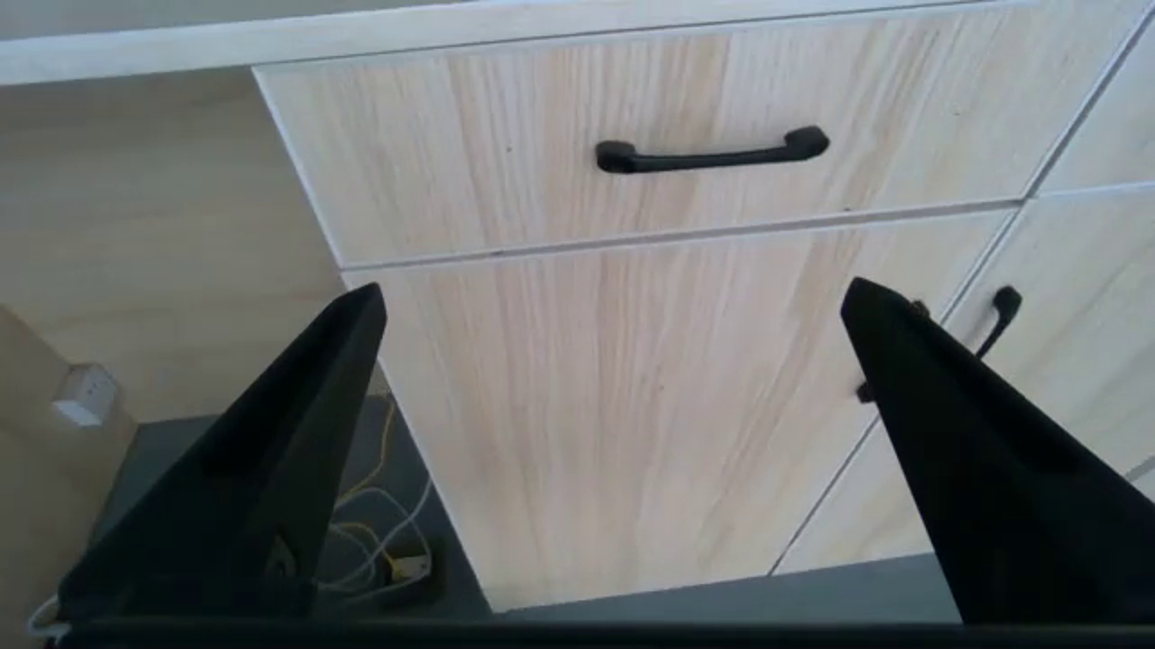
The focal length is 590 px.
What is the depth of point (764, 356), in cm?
53.2
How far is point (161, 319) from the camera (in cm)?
108.8
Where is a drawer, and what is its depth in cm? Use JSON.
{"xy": [443, 137], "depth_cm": 29.5}
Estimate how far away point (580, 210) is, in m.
0.351
